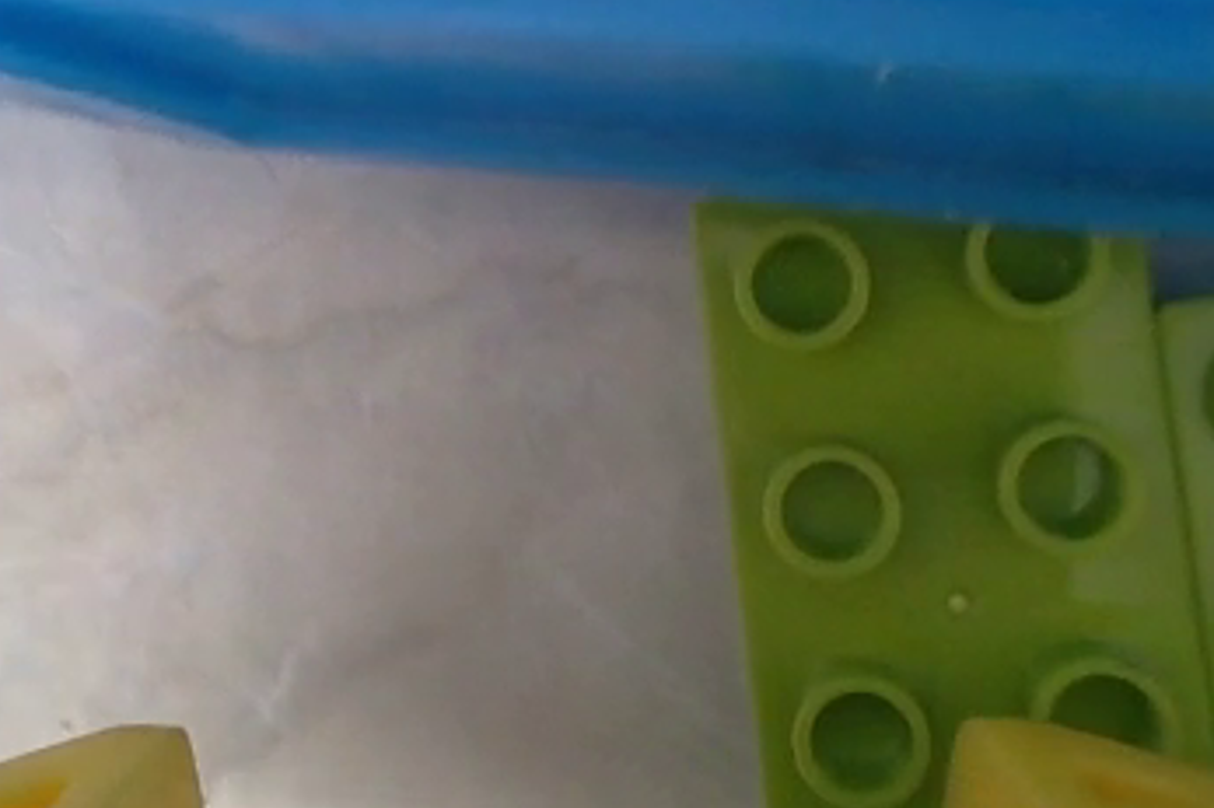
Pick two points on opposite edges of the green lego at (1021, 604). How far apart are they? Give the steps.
Real span ≈ 3.1 cm
Edge pixels: (749, 637), (1187, 585)
Span in pixels = √((1187 − 749)² + (637 − 585)²) = 441 px
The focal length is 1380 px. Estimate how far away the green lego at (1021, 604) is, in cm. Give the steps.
Depth = focal length × real span / span in pixels = 1380 × 3.1 / 441 = 9.7 cm
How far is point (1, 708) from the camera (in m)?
0.124
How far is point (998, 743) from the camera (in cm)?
8.4
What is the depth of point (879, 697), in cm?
9.8
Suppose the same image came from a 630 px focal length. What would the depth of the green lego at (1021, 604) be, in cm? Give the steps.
Depth = focal length × real span / span in pixels = 630 × 3.1 / 441 = 4.4 cm
